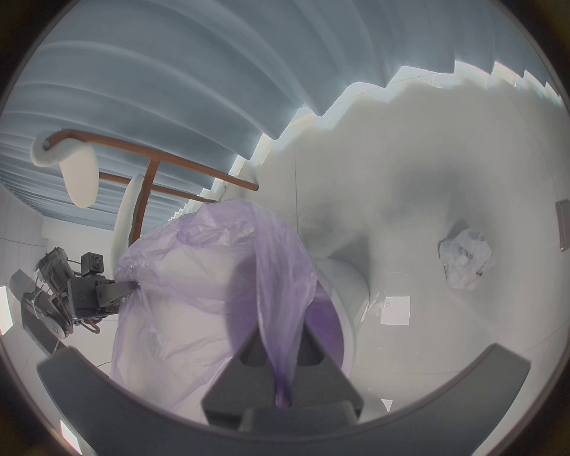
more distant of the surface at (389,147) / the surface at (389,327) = surface at (389,147)
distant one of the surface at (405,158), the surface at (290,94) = surface at (290,94)
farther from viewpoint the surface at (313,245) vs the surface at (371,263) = surface at (313,245)
